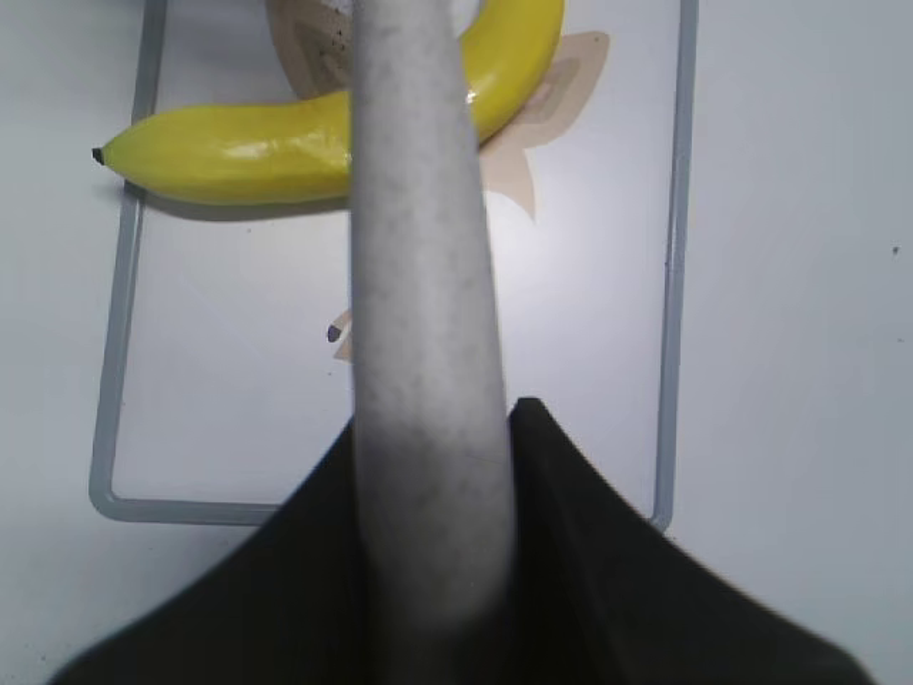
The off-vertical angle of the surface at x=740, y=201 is 90°.
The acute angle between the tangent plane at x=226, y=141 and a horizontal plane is 3°.
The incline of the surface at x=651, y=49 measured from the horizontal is 1°.
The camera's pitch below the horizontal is 84°.
